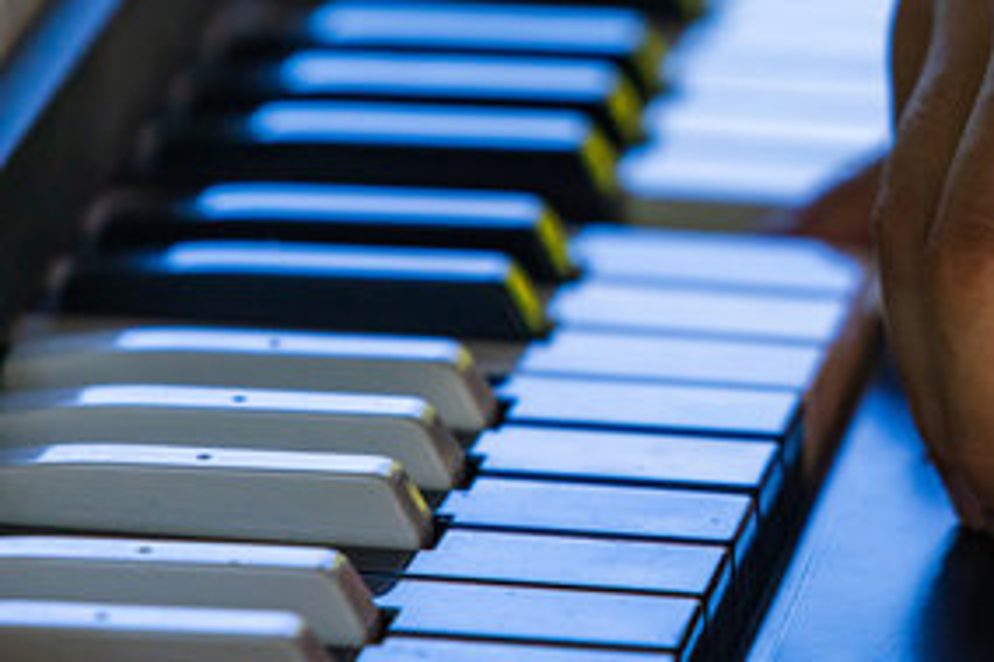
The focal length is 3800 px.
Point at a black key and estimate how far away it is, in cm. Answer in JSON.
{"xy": [313, 288], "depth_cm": 64.4}
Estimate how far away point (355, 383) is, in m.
0.613
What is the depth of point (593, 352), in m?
0.647
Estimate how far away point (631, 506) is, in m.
0.598
